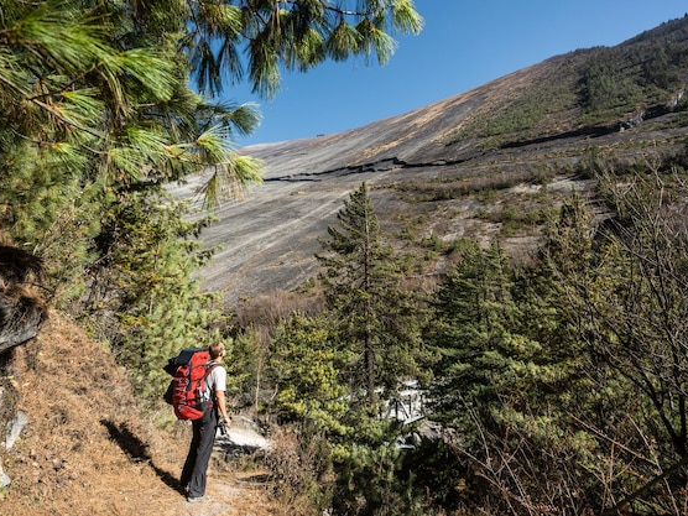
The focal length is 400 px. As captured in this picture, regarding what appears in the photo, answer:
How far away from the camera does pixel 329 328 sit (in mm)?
11248

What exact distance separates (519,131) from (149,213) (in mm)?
45348

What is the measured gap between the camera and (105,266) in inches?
251

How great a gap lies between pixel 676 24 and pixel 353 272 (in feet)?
279

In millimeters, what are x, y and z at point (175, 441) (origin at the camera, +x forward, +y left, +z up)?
(5625, 2362, -2565)

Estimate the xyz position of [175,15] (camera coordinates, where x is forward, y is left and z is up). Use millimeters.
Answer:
(2646, 1111, 1598)

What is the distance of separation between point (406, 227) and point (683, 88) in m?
34.5

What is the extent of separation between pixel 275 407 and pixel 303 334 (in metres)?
2.18

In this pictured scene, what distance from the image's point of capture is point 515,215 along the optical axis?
25544 mm

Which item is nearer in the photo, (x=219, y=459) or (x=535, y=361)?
(x=219, y=459)

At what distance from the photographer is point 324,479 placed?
6.03 m

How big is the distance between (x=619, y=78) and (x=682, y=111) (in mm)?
16881

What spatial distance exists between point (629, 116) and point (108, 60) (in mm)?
46997

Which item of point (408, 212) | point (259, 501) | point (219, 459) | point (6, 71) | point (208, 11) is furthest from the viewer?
point (408, 212)

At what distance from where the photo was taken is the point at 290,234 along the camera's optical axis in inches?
1175

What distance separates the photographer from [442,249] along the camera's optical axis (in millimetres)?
24594

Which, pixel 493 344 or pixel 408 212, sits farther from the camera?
pixel 408 212

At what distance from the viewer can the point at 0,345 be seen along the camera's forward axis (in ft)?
9.87

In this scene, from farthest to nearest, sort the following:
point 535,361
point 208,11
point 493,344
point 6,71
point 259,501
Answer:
point 493,344 → point 535,361 → point 259,501 → point 208,11 → point 6,71

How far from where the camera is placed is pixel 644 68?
159ft

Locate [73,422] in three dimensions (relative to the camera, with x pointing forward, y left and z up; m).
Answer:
(4.04, 2.70, -1.65)

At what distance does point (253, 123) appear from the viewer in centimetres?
349

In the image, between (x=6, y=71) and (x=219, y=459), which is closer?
(x=6, y=71)
